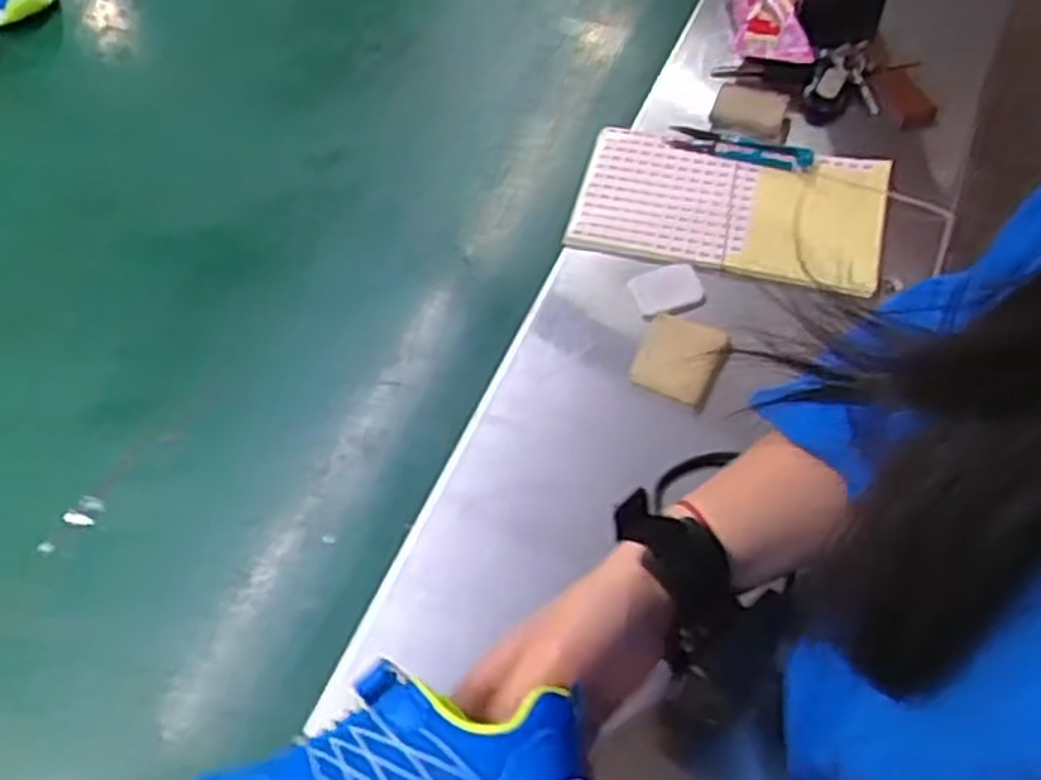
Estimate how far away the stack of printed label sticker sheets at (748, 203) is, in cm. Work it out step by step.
Endpoints: (578, 192), (884, 229)
Physical size ≈ 22.1 cm
Size in the image = sqrt((884 - 578)^2 + (229 - 192)^2) = 308 px
Focal length ≈ 920 px
Distance = focal length * physical size / size in the image = 920 * 22.1 / 308 = 66.0 cm
